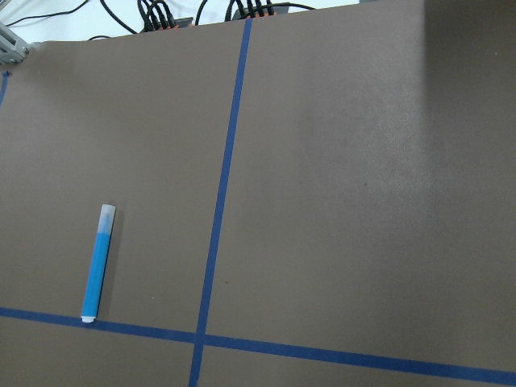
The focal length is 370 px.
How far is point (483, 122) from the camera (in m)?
0.37
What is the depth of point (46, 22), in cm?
79.8
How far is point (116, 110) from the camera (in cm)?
50.8
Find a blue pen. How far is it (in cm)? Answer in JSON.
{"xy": [93, 288], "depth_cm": 41.4}
